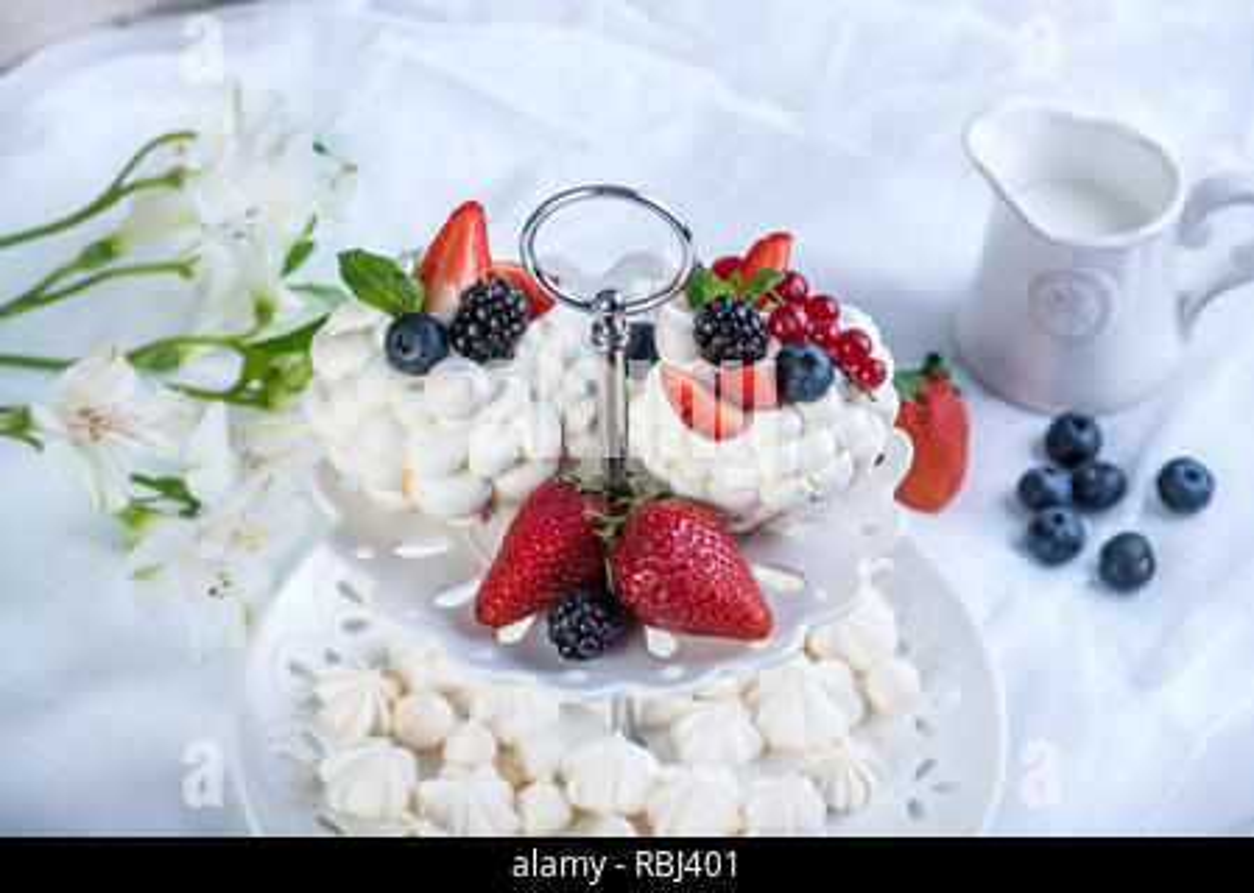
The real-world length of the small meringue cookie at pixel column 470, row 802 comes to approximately 34 millimetres.
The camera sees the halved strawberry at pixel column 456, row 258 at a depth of 681 millimetres.
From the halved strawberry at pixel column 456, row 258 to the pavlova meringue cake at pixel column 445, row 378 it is 43 millimetres.
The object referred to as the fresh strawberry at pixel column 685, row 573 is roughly 51 millimetres long.
